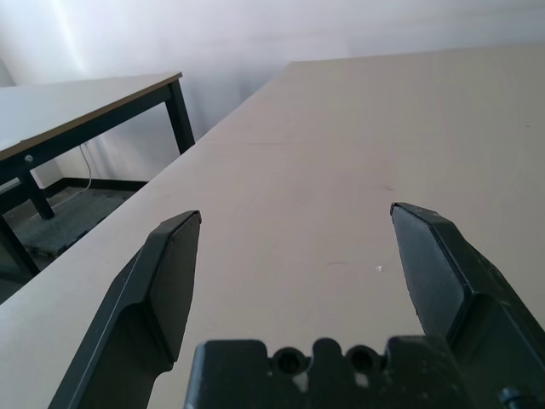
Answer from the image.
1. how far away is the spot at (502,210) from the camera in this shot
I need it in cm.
29.2 cm.
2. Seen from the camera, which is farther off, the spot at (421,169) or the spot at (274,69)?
The spot at (274,69).
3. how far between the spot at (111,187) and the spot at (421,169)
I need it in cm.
243.3 cm.
